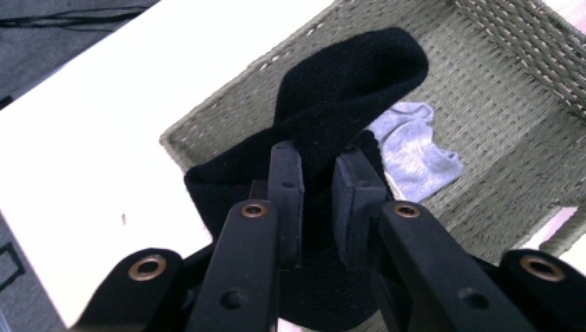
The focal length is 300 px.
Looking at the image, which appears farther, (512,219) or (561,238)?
(512,219)

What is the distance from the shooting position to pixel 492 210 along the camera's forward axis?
1.079 ft

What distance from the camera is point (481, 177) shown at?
338 millimetres

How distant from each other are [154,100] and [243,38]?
14.1 centimetres

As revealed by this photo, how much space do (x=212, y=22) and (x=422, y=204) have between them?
1.150 feet

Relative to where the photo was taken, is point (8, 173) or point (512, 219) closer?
point (512, 219)

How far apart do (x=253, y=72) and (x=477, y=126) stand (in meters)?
0.27

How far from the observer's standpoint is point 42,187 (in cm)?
35.8

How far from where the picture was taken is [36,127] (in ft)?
1.23

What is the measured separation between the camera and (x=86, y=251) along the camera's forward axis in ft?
1.11

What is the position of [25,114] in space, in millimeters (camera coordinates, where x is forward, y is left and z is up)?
(381, 342, 67)

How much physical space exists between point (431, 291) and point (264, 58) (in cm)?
23.6

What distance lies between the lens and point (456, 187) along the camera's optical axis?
33.6 centimetres

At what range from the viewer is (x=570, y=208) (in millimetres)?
253

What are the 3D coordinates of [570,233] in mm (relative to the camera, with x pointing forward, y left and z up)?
(214, -199, -48)

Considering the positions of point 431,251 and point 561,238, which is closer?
point 431,251

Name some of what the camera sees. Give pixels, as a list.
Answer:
- black sock (332, 118)

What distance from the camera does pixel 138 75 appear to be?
387 millimetres
